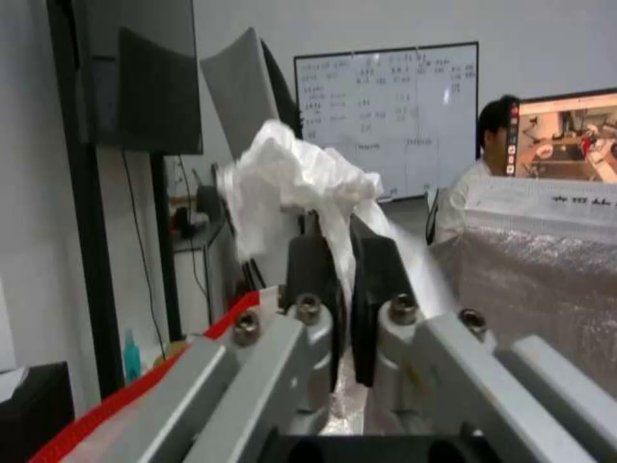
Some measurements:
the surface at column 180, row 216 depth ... 1.94m
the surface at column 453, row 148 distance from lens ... 2.81m
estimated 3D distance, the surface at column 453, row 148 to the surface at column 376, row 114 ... 0.77m
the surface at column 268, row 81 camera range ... 1.37m
